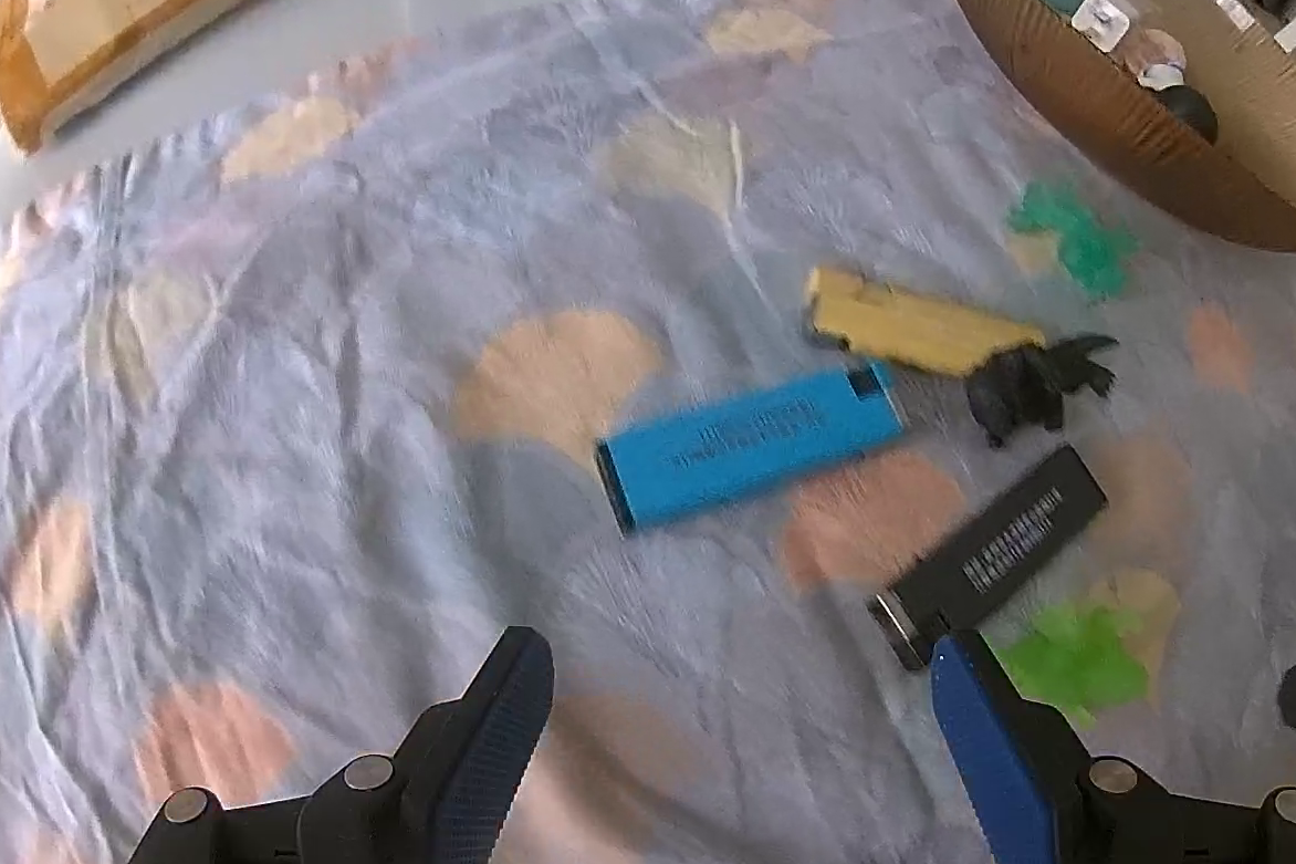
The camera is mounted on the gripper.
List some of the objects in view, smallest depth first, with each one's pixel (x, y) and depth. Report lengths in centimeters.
- blue rectangular box: [673, 467]; 16.1 cm
- black rectangular box: [986, 560]; 16.8 cm
- black plastic toy: [1018, 387]; 17.0 cm
- green plastic toy: [1077, 660]; 17.4 cm
- green plastic toy: [1094, 253]; 21.3 cm

